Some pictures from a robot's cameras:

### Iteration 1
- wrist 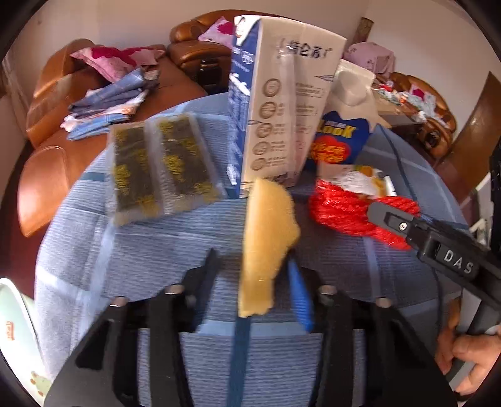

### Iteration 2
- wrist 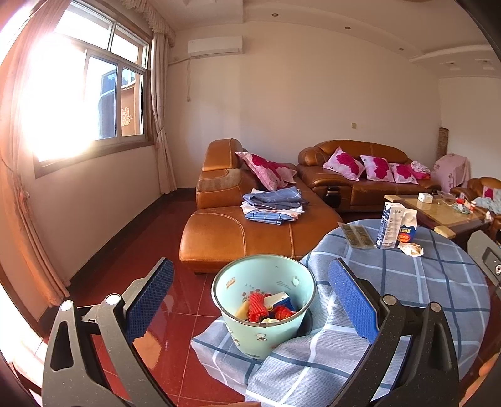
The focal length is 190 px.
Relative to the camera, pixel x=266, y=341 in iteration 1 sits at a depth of 99 millimetres.
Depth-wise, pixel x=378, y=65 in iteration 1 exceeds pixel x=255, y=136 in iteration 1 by 1911 millimetres.
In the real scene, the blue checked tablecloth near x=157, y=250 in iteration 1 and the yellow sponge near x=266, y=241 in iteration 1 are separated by 75 millimetres, point to point.
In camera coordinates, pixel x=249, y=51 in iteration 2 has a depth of 2198 millimetres.
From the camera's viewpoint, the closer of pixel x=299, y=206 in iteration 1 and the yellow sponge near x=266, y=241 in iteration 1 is the yellow sponge near x=266, y=241 in iteration 1.
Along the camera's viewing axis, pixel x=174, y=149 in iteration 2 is 2671 millimetres out.
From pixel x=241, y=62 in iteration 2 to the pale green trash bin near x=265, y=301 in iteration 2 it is 2962 millimetres.
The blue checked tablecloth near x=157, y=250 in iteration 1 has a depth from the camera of 120 millimetres.
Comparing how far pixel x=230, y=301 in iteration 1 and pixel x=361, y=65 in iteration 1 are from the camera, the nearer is pixel x=230, y=301 in iteration 1.
